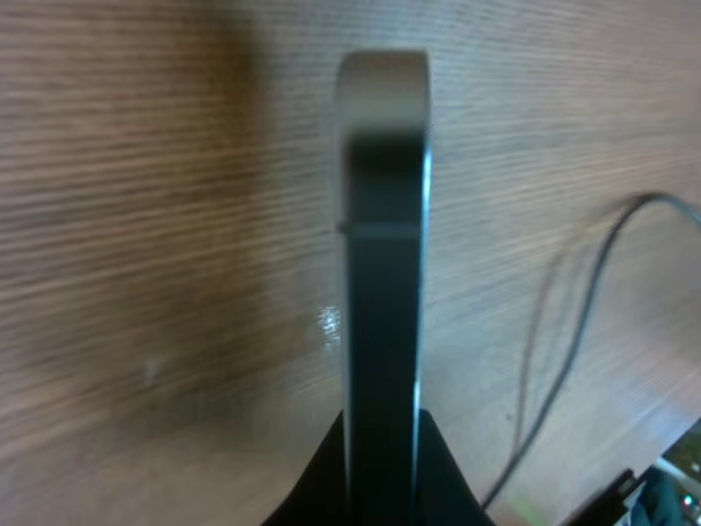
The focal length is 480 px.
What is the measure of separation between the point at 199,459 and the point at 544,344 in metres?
0.174

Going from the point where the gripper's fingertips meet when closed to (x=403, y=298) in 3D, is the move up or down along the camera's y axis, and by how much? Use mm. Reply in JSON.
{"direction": "up", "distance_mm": 30}

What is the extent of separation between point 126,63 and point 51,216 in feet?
0.104

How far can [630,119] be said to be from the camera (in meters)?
0.191

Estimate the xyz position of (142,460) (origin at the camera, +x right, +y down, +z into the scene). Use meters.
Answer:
(-0.054, 0.052, 0.128)

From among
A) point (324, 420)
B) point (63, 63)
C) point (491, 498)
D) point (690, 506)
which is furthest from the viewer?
point (690, 506)

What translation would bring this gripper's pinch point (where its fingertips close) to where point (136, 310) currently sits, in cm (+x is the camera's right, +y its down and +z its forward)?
(-5.4, -2.3, 1.4)

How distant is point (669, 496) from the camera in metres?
1.318

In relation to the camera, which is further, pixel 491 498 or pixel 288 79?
pixel 491 498

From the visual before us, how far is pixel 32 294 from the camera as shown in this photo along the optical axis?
9.6 centimetres

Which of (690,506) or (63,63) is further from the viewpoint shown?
(690,506)

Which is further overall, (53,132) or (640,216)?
(640,216)

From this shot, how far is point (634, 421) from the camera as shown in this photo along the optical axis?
1.382 ft

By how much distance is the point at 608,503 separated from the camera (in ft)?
1.562

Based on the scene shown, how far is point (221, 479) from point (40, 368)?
0.067 metres

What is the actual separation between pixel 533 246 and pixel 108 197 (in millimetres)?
155

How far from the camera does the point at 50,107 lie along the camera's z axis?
85mm

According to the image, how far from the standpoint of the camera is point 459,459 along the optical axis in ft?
0.777

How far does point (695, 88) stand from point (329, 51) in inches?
8.01

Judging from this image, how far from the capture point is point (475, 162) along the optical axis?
0.150m

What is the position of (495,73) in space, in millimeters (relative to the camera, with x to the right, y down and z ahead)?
(44, -57, 138)

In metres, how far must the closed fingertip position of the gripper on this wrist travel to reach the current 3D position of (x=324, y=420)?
0.072

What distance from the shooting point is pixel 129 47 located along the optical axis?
0.287ft

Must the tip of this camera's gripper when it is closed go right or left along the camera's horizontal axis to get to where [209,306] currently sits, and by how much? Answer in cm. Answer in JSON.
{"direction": "left", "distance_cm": 4.1}

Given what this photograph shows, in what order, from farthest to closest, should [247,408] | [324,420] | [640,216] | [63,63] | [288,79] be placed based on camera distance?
[640,216], [324,420], [247,408], [288,79], [63,63]

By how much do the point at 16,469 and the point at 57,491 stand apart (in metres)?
0.013

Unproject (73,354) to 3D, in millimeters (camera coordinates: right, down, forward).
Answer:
(-59, 20, 106)
